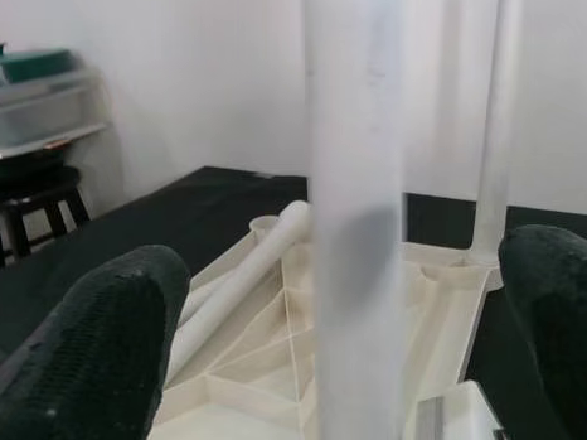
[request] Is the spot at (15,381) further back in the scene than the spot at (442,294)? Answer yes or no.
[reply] No.
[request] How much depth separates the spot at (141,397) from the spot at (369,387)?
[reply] The depth gap between the spot at (141,397) and the farther spot at (369,387) is 0.040 meters.
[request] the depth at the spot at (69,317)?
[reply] The z-distance from the camera to the spot at (69,317) is 0.074 meters.
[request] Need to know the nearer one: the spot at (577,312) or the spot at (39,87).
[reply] Depth-wise, of the spot at (577,312) and the spot at (39,87), the nearer is the spot at (577,312).
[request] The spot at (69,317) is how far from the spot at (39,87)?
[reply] Straight-line distance, the spot at (39,87) to the spot at (69,317): 1.111 meters.
